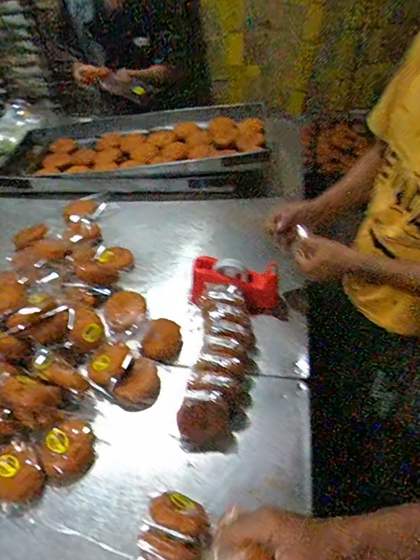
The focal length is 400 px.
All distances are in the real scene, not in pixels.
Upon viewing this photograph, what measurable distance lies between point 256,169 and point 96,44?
2.836 ft

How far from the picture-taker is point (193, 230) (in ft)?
3.792

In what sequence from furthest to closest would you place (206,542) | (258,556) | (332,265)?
(332,265) > (206,542) > (258,556)

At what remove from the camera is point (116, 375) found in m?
0.791

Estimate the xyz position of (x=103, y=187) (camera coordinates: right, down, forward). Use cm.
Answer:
(-35.5, -30.9, 134.1)

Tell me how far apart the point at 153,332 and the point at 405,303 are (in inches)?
20.54

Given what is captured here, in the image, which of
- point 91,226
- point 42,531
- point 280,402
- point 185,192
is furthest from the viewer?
point 185,192

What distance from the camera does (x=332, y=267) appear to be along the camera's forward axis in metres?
0.906

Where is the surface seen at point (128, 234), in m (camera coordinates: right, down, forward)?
(-0.228, -0.129, 1.131)

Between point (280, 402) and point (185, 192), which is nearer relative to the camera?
point (280, 402)

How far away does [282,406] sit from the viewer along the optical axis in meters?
0.783

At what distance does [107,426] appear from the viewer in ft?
2.456

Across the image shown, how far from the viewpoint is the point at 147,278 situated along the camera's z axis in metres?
1.024

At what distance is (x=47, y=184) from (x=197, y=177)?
0.497 meters

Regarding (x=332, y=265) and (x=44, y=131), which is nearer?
(x=332, y=265)

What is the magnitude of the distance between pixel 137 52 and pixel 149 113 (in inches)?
7.95

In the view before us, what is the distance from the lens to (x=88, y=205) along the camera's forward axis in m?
1.214

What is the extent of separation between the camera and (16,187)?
129.1 centimetres

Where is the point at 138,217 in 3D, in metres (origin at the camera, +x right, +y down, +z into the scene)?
(-0.210, -0.184, 1.183)

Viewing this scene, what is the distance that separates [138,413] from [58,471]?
164mm

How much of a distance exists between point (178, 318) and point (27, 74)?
2019 millimetres

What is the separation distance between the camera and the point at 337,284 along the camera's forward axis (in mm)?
927

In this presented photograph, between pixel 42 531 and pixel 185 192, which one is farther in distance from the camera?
pixel 185 192
